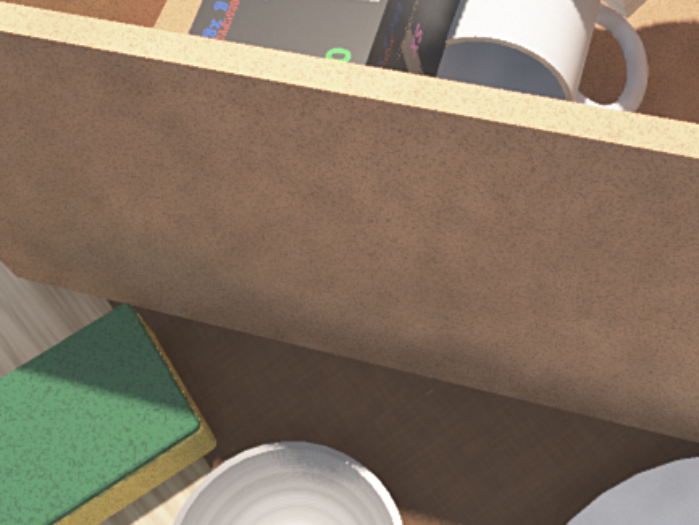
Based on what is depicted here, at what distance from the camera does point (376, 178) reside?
310 mm

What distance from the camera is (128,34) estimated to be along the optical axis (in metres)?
0.29

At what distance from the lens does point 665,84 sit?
20.28 inches

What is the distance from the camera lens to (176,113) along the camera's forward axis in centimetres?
31.2

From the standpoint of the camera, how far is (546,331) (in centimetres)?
37.6

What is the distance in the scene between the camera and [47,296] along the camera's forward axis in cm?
51.4

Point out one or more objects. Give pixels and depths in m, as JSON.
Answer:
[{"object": "sponge", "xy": [58, 446], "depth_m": 0.439}]

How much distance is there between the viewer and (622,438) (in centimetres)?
43.9

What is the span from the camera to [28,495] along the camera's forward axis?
0.43m
